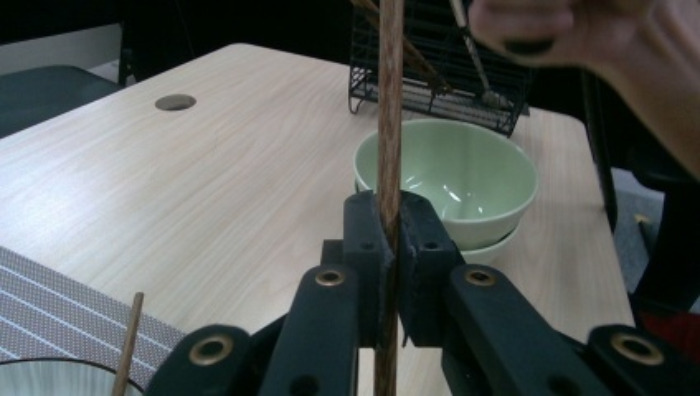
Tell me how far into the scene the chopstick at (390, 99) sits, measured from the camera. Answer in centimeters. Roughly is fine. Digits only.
9
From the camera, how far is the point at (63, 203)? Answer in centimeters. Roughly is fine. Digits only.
31
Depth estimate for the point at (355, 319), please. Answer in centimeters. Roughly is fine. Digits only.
6
